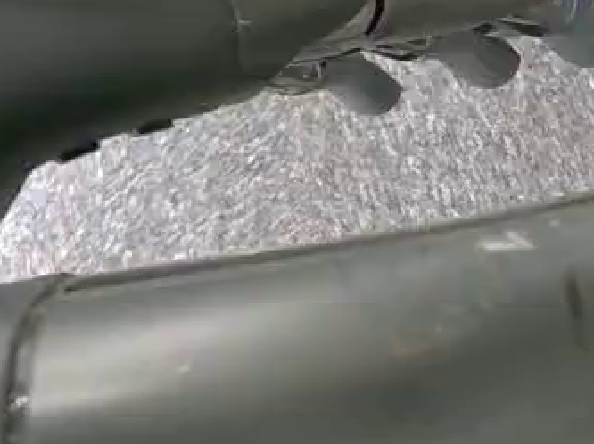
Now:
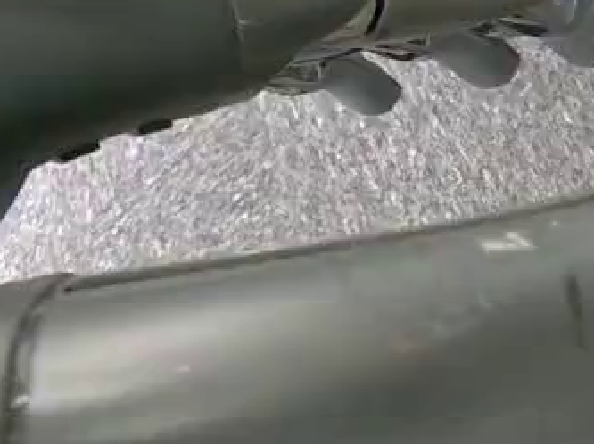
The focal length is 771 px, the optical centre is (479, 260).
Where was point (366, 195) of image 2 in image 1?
[383, 161]
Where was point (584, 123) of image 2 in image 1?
out of view
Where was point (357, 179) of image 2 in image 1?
[374, 144]
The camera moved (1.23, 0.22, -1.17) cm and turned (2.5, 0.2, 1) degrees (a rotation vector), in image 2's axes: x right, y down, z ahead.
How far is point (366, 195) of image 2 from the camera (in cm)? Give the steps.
Same point in image 1: (383, 161)
Lens distortion: small
Without the rotation = (383, 161) rotated by (-2.5, -0.2, -1) degrees = (379, 197)
Disparity in x = 379 - 366 = 13 px
Pixels from centre = 379 - 479 = -100 px
Depth = (focal length × move right - pixels from centre × move ahead) / disparity = (771 × 1.23 - (-100) × (-1.17)) / 13 = (948.33 - 117) / 13 = 831.33 / 13 = 63.9 cm
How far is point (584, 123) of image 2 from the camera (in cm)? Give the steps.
Same point in image 1: out of view, so can't triangulate
Depth ≈ 56.3 cm
